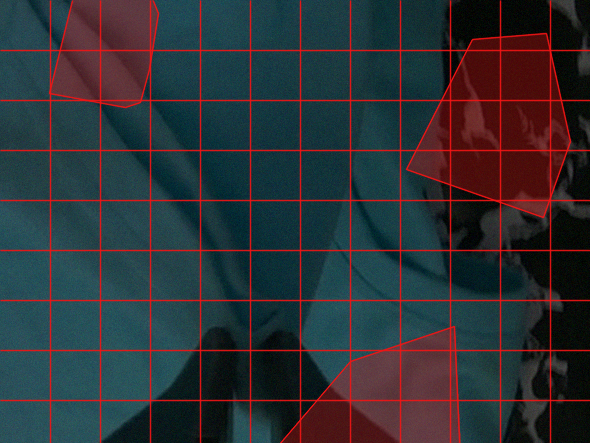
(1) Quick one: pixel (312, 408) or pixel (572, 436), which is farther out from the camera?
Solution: pixel (572, 436)
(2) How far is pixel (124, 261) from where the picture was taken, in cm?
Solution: 23
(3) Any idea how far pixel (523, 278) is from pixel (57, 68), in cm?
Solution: 16
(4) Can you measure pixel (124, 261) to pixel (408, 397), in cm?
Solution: 11
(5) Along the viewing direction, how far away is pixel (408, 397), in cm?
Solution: 26
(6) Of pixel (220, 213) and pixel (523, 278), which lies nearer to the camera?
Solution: pixel (220, 213)
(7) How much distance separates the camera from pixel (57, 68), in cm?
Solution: 22
